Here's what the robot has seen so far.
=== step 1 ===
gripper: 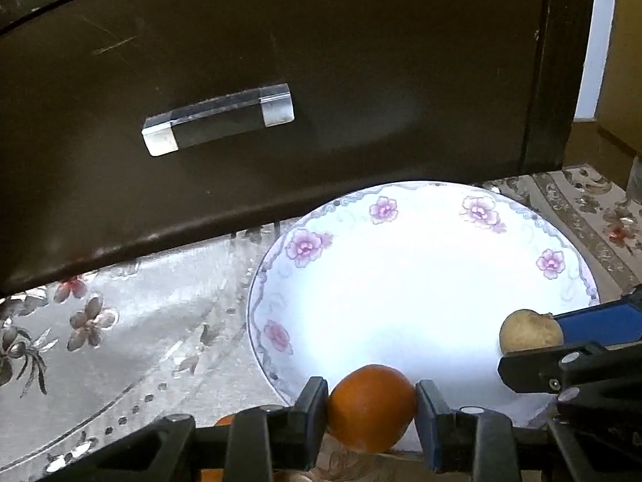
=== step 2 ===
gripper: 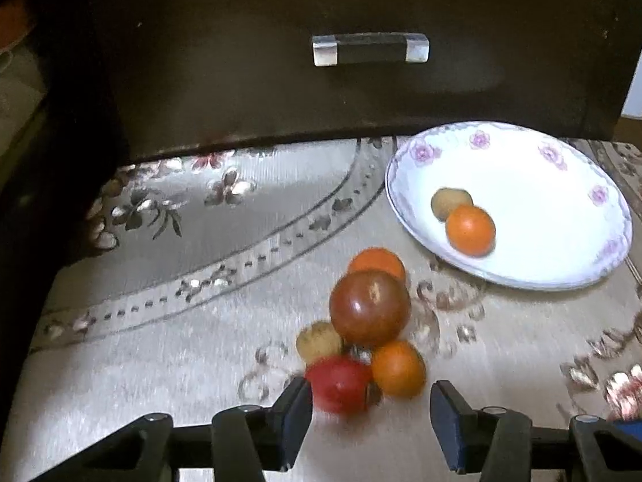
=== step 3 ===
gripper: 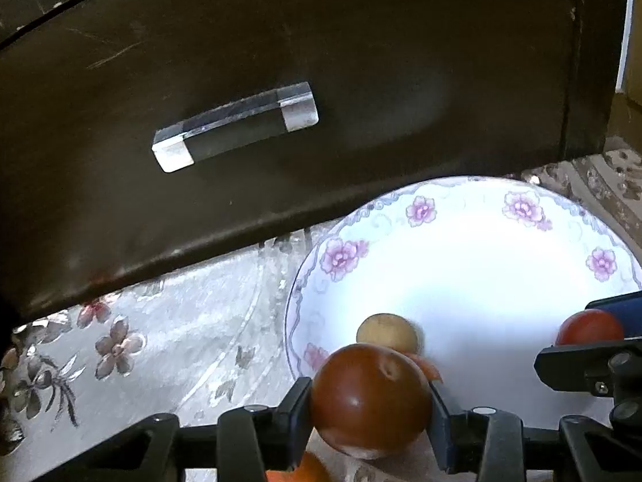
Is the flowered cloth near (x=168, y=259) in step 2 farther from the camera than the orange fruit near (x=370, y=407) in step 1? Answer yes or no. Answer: Yes
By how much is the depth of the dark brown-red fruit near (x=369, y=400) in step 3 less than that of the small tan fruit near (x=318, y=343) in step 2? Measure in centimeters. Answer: 9.6 centimeters
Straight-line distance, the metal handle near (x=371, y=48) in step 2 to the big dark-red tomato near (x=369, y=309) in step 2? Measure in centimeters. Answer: 20.6 centimeters
